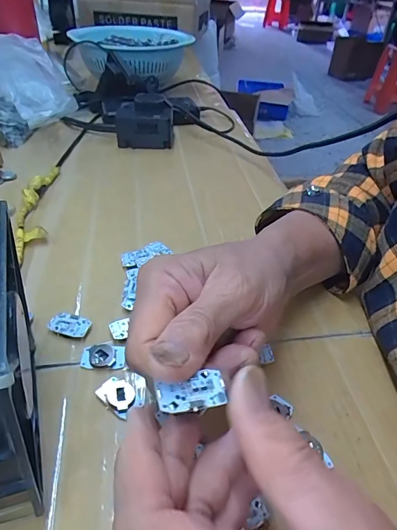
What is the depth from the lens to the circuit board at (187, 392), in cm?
16.3
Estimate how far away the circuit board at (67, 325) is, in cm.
28.4
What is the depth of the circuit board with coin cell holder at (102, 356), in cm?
26.6
